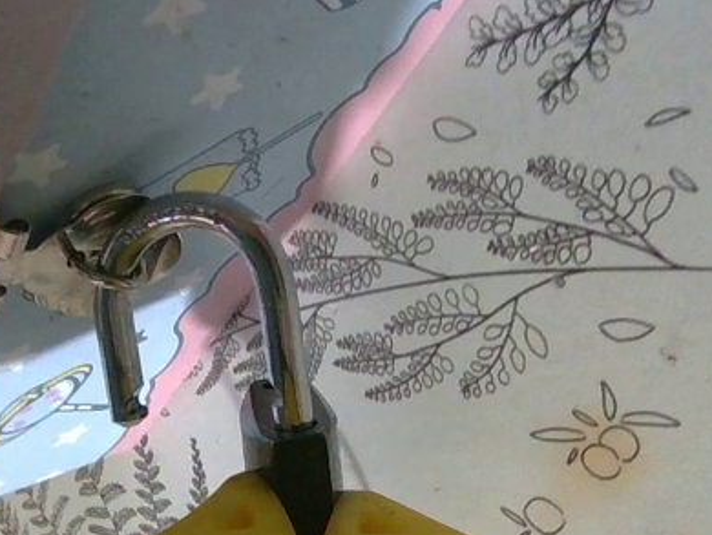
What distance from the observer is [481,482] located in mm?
111

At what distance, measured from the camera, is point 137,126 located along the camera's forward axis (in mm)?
88

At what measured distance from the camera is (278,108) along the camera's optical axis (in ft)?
0.335

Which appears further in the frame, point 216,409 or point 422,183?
point 216,409

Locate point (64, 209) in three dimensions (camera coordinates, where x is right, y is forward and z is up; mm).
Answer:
(-38, 89, 8)

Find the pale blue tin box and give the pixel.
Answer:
(77,41)

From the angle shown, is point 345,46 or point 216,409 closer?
point 345,46

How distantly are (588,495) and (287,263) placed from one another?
5.3 centimetres

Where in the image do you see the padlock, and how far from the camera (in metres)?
(282,314), 0.092 metres

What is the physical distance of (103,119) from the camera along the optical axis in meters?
0.083

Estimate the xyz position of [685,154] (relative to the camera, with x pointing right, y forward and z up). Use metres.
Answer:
(0.040, 0.089, 0.014)

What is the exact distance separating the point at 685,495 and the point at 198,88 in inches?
3.19

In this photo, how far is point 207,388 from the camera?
5.80 inches

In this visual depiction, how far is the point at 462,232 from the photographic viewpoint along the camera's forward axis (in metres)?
0.108

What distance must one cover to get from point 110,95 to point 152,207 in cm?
1.6

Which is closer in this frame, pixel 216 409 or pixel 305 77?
pixel 305 77

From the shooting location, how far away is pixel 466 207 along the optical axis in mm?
107

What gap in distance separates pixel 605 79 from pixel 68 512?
0.170 metres

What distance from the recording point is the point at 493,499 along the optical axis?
0.362 ft
